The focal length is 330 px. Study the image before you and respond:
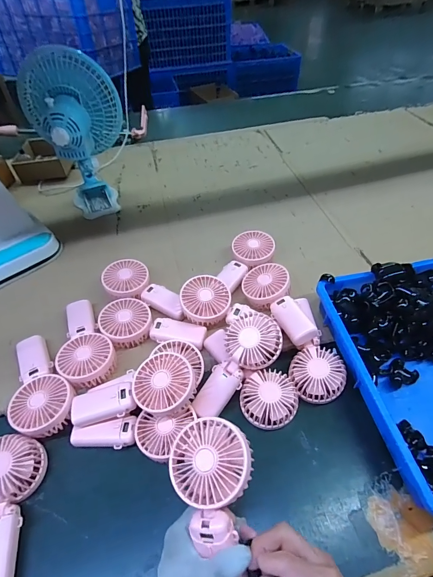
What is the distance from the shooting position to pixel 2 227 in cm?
70.0

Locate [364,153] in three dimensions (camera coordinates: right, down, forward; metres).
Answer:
(0.438, -0.391, 1.005)

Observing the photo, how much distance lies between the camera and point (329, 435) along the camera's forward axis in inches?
18.35

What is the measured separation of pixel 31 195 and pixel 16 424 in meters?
0.667

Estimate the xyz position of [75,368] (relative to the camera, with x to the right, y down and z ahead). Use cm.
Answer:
(-21.9, 12.7, 50.6)

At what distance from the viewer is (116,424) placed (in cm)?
47.3

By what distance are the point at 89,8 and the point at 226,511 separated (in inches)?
77.22

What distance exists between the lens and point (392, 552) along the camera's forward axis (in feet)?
1.194

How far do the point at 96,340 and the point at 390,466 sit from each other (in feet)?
1.580

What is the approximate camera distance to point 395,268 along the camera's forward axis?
548 mm

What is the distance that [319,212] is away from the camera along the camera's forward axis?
808mm

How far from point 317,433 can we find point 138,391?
0.889 ft

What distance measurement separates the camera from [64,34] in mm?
1586

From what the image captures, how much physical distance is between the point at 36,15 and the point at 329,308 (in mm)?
1869

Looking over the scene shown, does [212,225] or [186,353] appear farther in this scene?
[212,225]

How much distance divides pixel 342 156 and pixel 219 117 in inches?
31.96

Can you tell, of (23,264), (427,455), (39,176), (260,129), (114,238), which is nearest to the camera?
(427,455)

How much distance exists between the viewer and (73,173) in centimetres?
98.6

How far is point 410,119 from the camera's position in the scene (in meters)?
1.117

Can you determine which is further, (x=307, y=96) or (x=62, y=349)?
(x=307, y=96)

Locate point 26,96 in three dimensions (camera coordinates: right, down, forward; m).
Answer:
(-0.409, -0.407, 0.770)

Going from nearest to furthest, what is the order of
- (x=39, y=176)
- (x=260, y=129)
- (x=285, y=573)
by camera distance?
(x=285, y=573), (x=39, y=176), (x=260, y=129)

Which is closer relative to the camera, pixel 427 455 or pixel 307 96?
pixel 427 455
